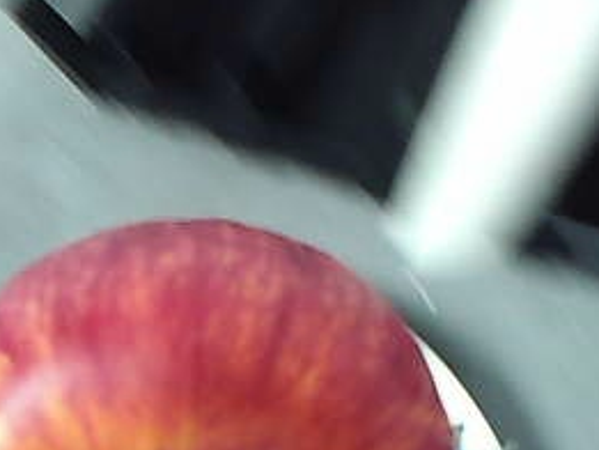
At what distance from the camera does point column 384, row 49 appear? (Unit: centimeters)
~45.0cm.
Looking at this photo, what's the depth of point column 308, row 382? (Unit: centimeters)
~10.9cm.
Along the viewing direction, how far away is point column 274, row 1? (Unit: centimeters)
~42.1cm.
